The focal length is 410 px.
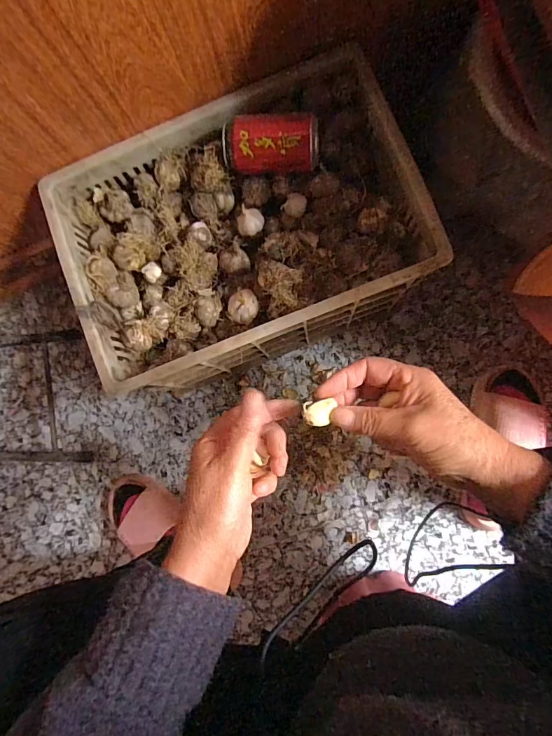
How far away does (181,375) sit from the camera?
0.590 metres

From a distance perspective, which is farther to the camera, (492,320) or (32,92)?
(492,320)

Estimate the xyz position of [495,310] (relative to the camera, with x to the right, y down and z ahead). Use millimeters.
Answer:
(367, -97, 683)

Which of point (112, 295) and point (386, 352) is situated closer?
point (112, 295)

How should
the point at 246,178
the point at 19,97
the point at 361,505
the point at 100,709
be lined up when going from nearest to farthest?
the point at 100,709 < the point at 19,97 < the point at 246,178 < the point at 361,505

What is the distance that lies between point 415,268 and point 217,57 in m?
0.330

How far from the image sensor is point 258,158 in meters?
0.498

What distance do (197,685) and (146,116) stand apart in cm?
58.1

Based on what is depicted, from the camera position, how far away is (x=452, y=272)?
0.694m

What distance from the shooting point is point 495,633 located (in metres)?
0.409

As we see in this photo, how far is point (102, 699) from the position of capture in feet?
0.777

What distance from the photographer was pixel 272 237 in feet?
1.727

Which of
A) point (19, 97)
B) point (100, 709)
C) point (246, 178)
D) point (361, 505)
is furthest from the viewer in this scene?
point (361, 505)

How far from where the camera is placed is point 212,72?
48.2 centimetres

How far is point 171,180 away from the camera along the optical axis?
54.6 cm

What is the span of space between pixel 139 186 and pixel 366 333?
41.2cm

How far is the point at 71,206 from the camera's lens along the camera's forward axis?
1.847 ft

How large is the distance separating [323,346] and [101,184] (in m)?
0.411

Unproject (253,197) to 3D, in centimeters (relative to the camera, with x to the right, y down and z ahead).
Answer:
(-2.9, -22.6, 54.1)

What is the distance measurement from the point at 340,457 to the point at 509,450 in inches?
16.45

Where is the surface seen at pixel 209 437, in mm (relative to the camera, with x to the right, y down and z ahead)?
(-50, 52, 306)

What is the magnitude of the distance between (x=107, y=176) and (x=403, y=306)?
49.1 centimetres
